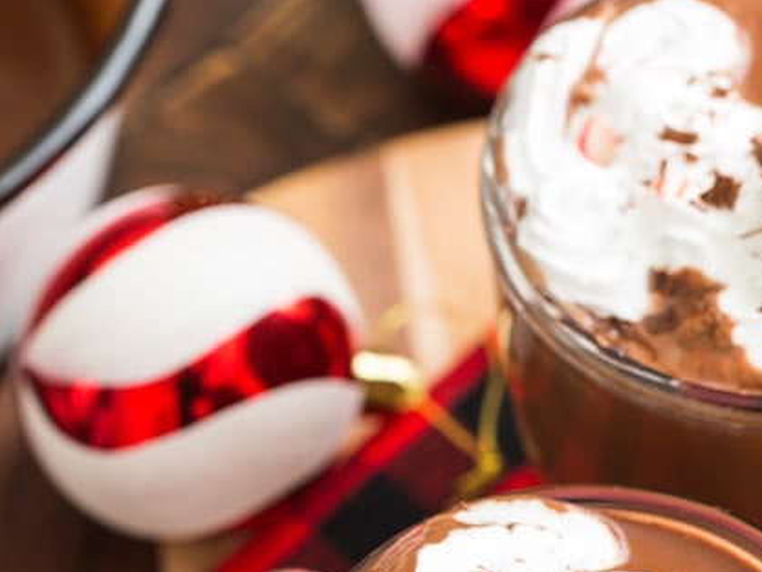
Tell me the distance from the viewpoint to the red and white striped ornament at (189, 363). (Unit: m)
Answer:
Looks like 0.565 m.
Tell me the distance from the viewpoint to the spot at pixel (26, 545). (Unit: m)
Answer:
Looks like 0.606 m.
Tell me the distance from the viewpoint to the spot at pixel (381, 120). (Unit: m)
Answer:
Looks like 0.679 m.
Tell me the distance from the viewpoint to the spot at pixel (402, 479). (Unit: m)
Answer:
Looks like 0.602 m.
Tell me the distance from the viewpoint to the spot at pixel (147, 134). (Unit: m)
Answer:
Looks like 0.670 m.
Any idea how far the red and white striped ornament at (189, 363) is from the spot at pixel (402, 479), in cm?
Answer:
Around 5.3 cm.
